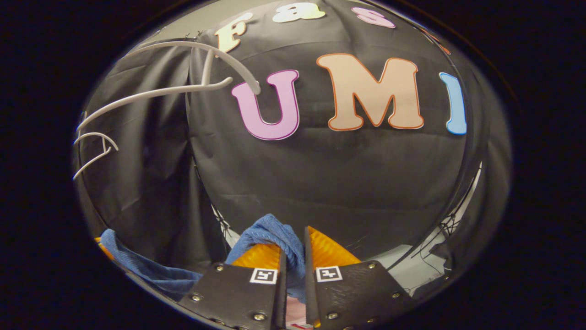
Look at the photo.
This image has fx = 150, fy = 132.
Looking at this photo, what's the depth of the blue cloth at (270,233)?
10.6 cm.

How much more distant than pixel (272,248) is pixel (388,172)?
31.7 cm.

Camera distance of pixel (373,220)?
48.7 cm.

